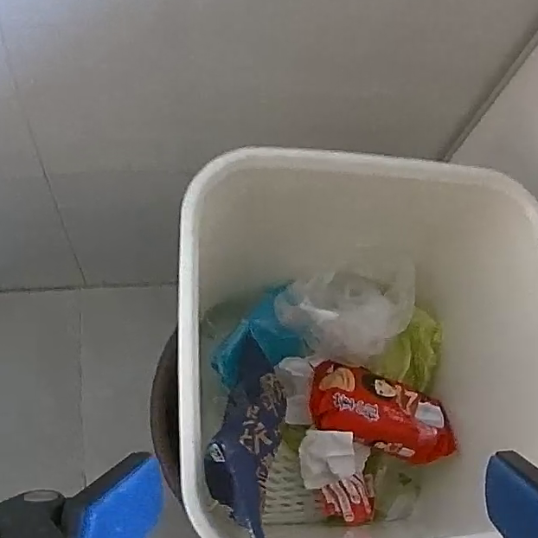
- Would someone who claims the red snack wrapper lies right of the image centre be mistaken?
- No.
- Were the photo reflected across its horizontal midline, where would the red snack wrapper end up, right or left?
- Right.
